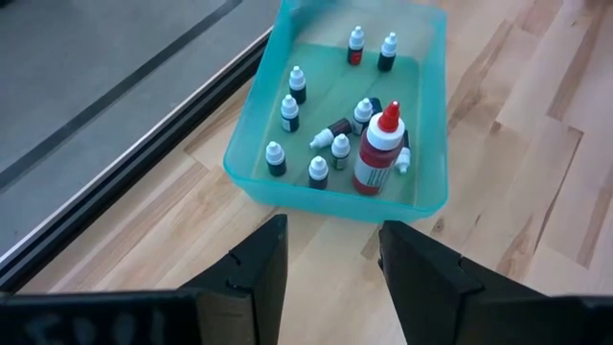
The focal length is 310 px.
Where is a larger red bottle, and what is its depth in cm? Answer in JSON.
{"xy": [381, 138], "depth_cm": 23.5}
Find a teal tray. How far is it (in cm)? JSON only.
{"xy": [313, 25], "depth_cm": 39.9}
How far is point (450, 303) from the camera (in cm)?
6.4
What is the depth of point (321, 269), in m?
0.284
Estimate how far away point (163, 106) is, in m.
1.457
